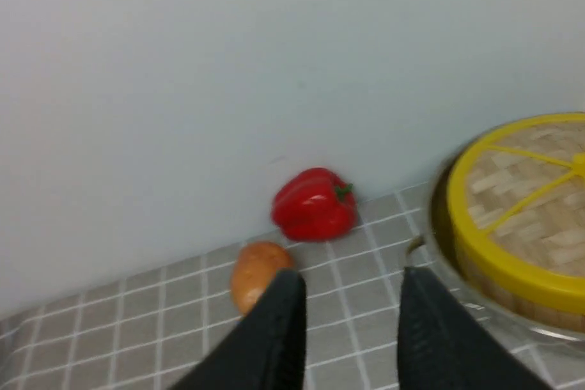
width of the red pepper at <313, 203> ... 0.088 m
